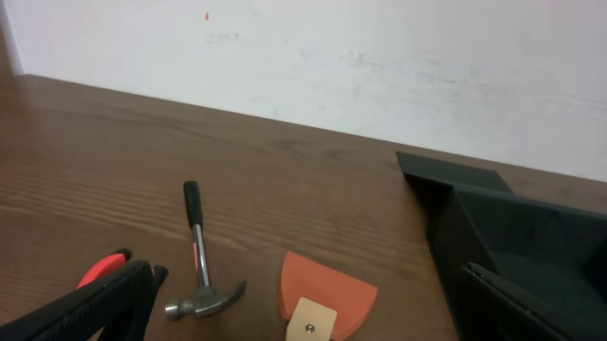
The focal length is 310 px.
Input: What's the planar correction from the current tool axis to the orange scraper at pixel (322, 298)? Use inches. Format: JSON Count right and down as positive.
Output: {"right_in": 0.6, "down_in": 5.9}
Input: how much further does the gripper need to advance to be level with the orange scraper at pixel (322, 298)
Use inches. Format: JSON
Output: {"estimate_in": 4.9}
Input: Along the gripper's pointing direction, how far is the fingertip plane from the hammer at pixel (198, 256)? Use inches. Format: JSON
Output: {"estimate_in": 6.1}
